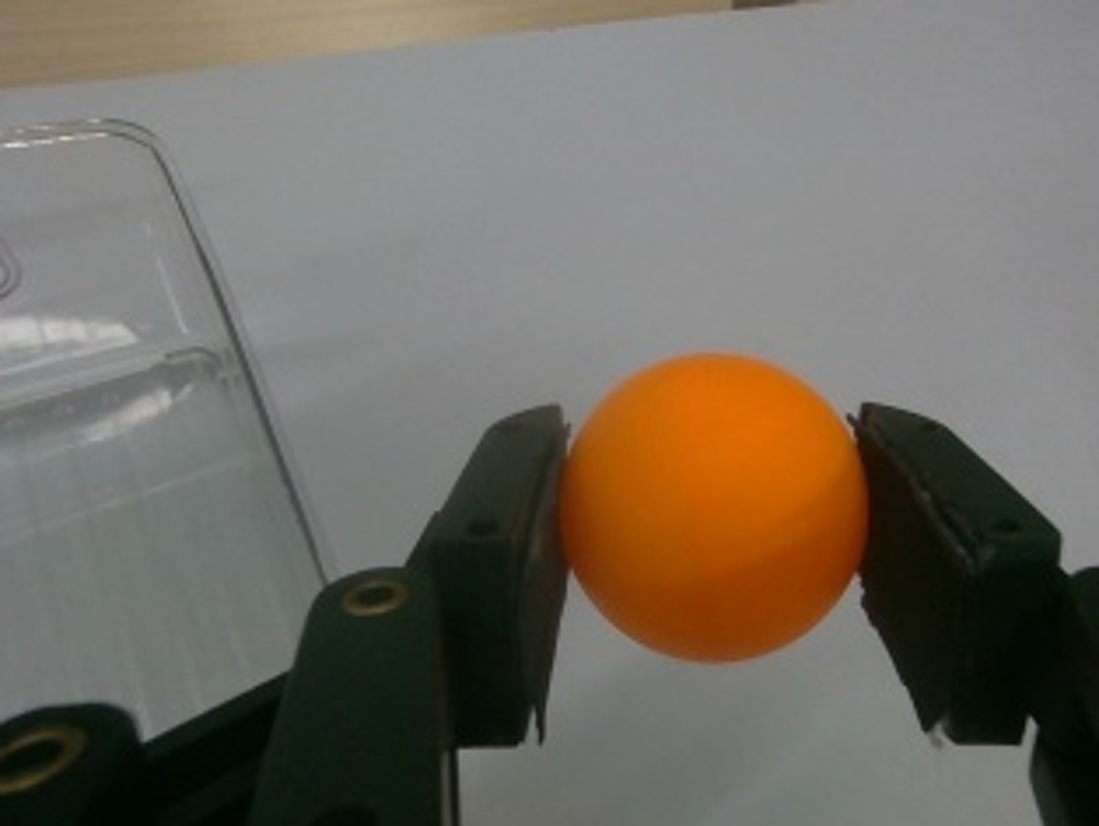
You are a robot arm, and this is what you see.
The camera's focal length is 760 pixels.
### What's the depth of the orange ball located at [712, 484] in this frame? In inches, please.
Roughly 3.0 in

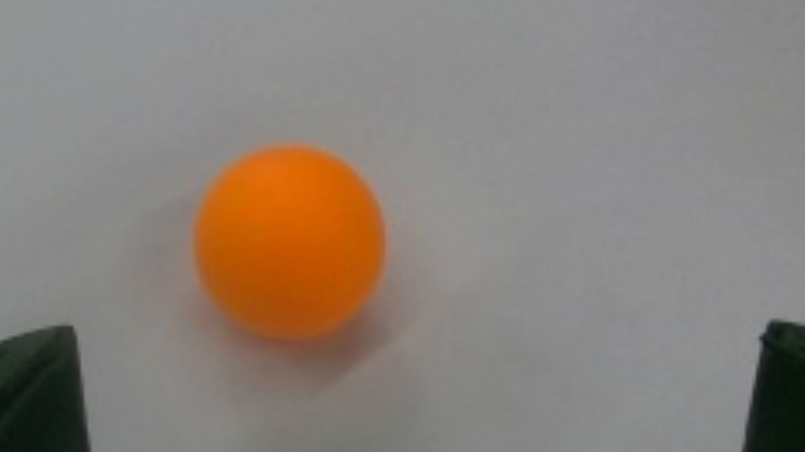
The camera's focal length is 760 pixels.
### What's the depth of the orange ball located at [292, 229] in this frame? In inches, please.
Roughly 5.7 in

